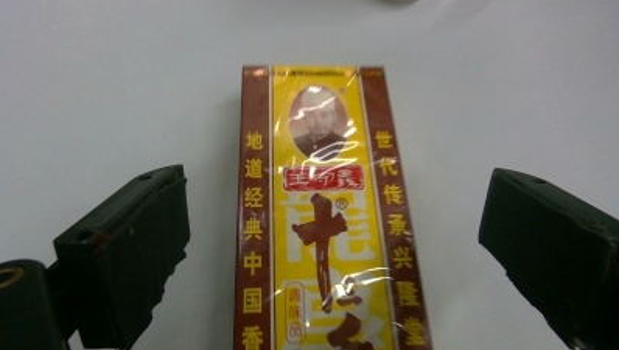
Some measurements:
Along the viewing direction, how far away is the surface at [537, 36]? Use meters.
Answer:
0.187 meters from the camera.
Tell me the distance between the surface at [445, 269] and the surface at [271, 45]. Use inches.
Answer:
~5.2 inches
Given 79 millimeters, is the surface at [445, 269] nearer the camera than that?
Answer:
No.
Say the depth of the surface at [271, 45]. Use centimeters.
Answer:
Approximately 17.1 centimeters.
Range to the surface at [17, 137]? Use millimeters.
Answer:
Depth: 140 millimeters.
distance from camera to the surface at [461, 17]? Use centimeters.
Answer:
It's roughly 18.9 centimeters from the lens.
